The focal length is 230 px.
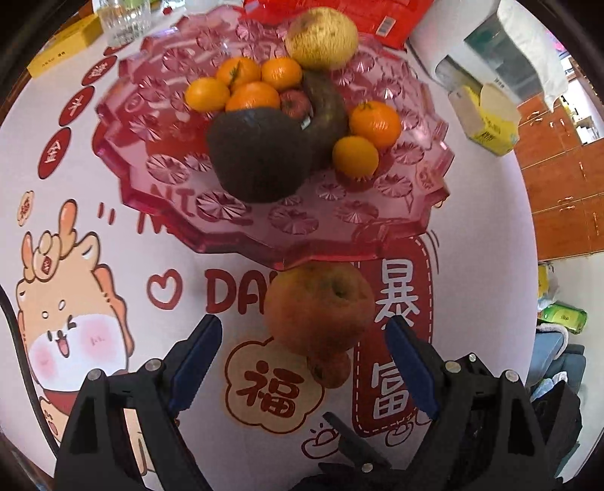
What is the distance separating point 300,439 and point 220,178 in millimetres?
212

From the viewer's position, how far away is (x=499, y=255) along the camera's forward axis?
26.5 centimetres

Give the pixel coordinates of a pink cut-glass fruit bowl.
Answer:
(264,227)

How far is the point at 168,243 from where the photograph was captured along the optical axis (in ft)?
0.50

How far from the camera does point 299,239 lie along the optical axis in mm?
114

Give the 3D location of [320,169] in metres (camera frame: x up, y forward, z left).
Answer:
(0.067, 0.170, -0.015)

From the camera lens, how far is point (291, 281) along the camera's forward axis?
0.13m

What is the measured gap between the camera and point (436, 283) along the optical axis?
215 millimetres

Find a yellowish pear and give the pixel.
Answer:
[321, 38]

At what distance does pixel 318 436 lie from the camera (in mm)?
164

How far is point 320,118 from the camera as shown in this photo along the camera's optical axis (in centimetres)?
16.1

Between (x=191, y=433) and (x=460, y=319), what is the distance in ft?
0.99

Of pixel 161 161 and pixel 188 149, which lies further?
pixel 188 149

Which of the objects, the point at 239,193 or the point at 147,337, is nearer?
the point at 239,193

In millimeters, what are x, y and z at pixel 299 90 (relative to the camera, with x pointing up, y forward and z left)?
(147, 169, 1)

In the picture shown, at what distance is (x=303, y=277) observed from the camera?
0.417 feet

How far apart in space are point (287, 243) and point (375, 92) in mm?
197

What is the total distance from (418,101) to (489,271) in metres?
0.24
